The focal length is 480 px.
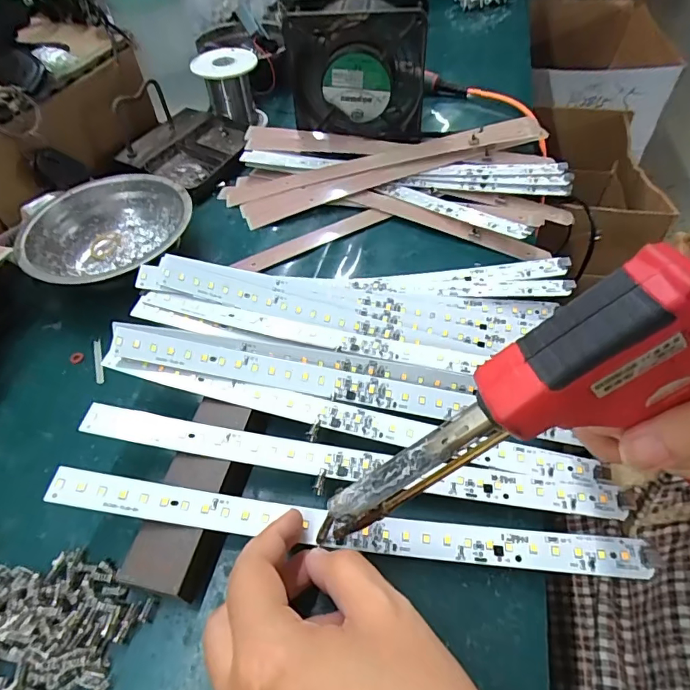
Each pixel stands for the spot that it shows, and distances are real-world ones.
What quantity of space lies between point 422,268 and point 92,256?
0.272 m

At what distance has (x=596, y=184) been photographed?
1.114 meters

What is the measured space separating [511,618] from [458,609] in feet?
0.078

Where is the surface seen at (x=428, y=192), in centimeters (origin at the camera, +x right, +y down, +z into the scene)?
(7.3, -13.2, 41.7)

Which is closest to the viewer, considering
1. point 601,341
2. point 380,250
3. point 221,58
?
point 601,341

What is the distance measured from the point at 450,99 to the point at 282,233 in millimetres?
281

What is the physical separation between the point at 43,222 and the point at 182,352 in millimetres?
205

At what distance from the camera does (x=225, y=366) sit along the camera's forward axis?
0.284 m

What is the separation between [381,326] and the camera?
310mm

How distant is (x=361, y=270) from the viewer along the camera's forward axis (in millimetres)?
372

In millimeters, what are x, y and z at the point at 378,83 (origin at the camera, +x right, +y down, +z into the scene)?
(29, -231, 425)

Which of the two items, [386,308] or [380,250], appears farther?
[380,250]

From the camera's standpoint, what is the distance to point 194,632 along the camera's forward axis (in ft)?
0.730

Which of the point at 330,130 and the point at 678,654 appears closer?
the point at 678,654

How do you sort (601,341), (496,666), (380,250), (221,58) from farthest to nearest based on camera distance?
(221,58), (380,250), (496,666), (601,341)

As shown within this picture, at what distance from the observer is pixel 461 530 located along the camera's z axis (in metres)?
0.236

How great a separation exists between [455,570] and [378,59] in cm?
40.2

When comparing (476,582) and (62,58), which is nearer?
(476,582)

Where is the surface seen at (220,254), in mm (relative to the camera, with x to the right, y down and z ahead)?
(-103, -75, 400)

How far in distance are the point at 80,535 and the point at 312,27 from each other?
16.31 inches

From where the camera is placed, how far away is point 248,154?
1.489ft

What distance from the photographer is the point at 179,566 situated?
224 millimetres

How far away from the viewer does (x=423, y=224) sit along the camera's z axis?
1.296 ft
